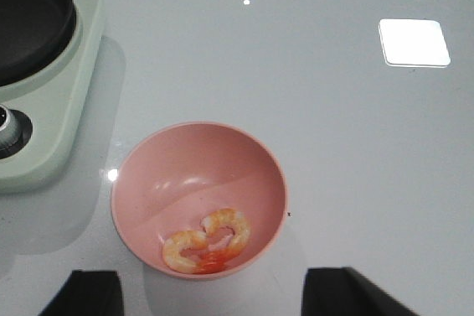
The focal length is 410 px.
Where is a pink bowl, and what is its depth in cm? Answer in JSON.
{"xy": [193, 168], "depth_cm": 36.6}
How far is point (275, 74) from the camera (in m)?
0.451
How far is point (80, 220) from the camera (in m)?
0.368
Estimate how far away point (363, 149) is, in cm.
40.1
